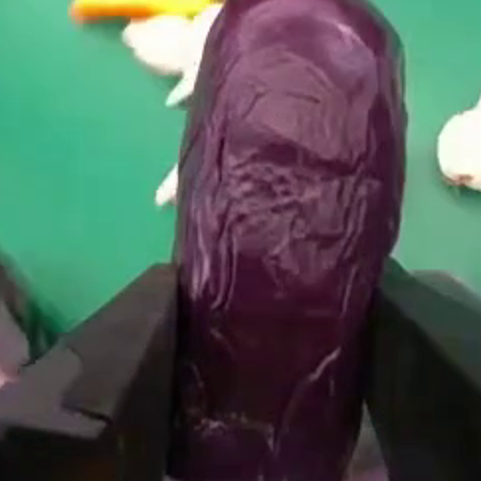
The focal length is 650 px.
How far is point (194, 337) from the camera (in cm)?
9.3
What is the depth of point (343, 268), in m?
0.091
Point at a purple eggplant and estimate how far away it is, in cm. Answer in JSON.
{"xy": [284, 183], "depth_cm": 9.0}
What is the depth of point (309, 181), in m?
0.089
